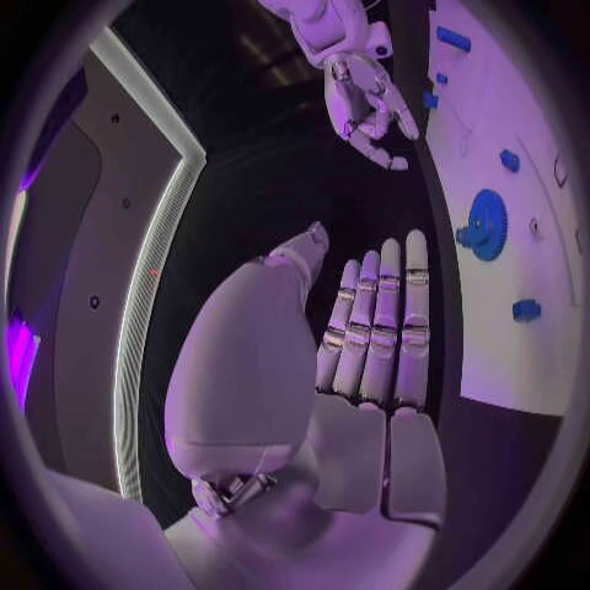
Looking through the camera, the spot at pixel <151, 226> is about 895 millimeters away.
